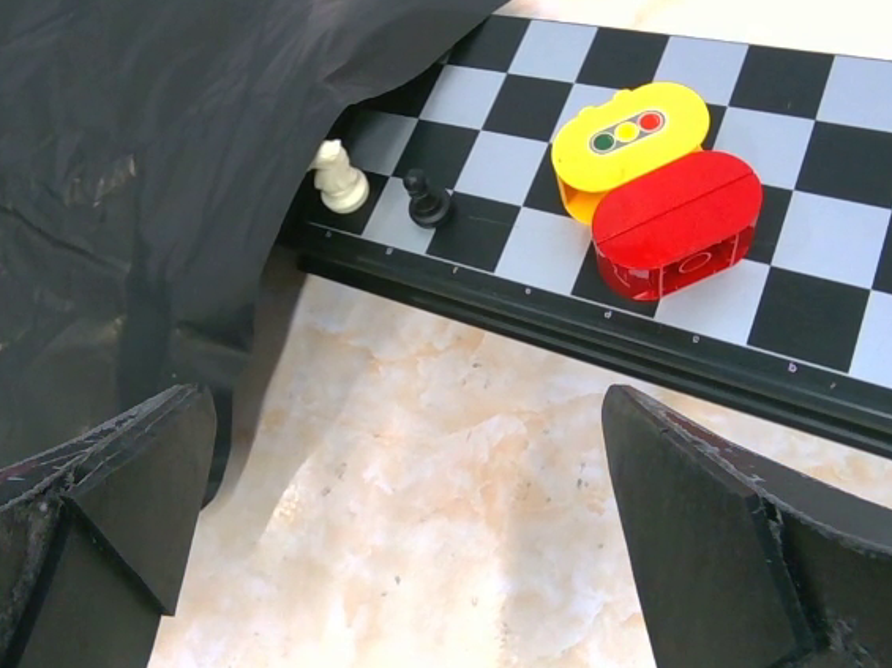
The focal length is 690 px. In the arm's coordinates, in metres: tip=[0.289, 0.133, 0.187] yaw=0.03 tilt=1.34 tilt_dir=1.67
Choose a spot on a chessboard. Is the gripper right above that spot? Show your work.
Chessboard: at (859, 337)
Going straight down, the gripper lands at: (530, 522)
Error right in the image: about 0.134 m
Error up in the image: about 0.053 m
Image right, in the arm's axes = (cos(yaw), sin(yaw)) = (cos(0.03), sin(0.03)) = (1.000, 0.030)
Image up, in the arm's axes = (-sin(yaw), cos(yaw)) = (-0.030, 1.000)
Move = error right * image right + error up * image up = 0.134 * (1.000, 0.030) + 0.053 * (-0.030, 1.000) = (0.132, 0.057) m
New position = tip + move = (0.289, 0.133) + (0.132, 0.057) = (0.421, 0.190) m
Distance to move = sqrt(0.132^2 + 0.057^2) = 0.144 m
Lined up (within 0.02 m)? 0.144 >= 0.02, so no
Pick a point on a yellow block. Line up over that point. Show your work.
Yellow block: at (630, 135)
Going straight down, the gripper lands at: (530, 522)
Error right in the image: about 0.063 m
Error up in the image: about 0.136 m
Image right, in the arm's axes = (cos(yaw), sin(yaw)) = (cos(0.03), sin(0.03)) = (1.000, 0.030)
Image up, in the arm's axes = (-sin(yaw), cos(yaw)) = (-0.030, 1.000)
Move = error right * image right + error up * image up = 0.063 * (1.000, 0.030) + 0.136 * (-0.030, 1.000) = (0.059, 0.138) m
New position = tip + move = (0.289, 0.133) + (0.059, 0.138) = (0.348, 0.271) m
Distance to move = sqrt(0.059^2 + 0.138^2) = 0.150 m
Already lined up (within 0.02 m)? 0.150 >= 0.02, so no
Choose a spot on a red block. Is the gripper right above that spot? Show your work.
Red block: at (673, 221)
Going straight down, the gripper lands at: (530, 522)
Error right in the image: about 0.073 m
Error up in the image: about 0.094 m
Image right, in the arm's axes = (cos(yaw), sin(yaw)) = (cos(0.03), sin(0.03)) = (1.000, 0.030)
Image up, in the arm's axes = (-sin(yaw), cos(yaw)) = (-0.030, 1.000)
Move = error right * image right + error up * image up = 0.073 * (1.000, 0.030) + 0.094 * (-0.030, 1.000) = (0.070, 0.096) m
New position = tip + move = (0.289, 0.133) + (0.070, 0.096) = (0.359, 0.229) m
Distance to move = sqrt(0.070^2 + 0.096^2) = 0.119 m
Lined up (within 0.02 m)? 0.119 >= 0.02, so no
